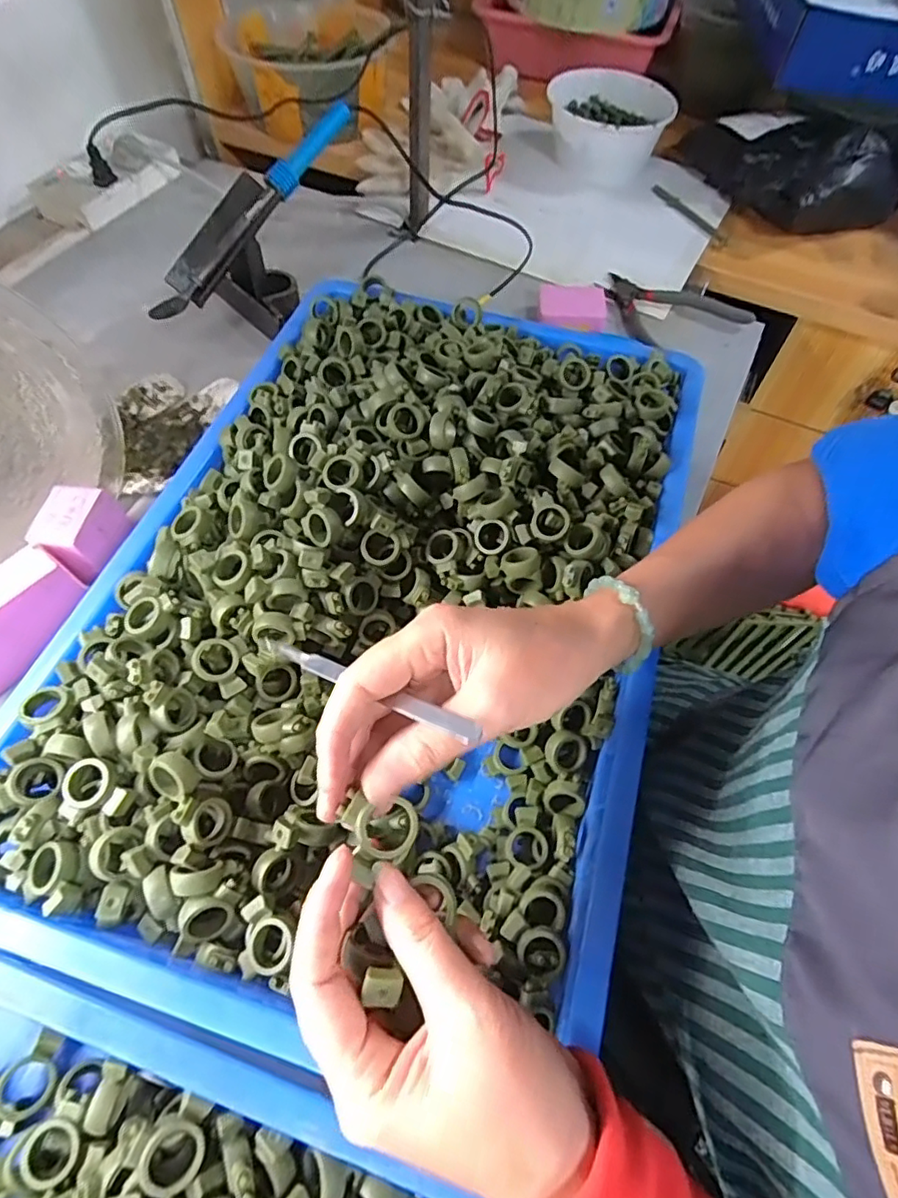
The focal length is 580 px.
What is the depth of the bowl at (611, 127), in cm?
81.7
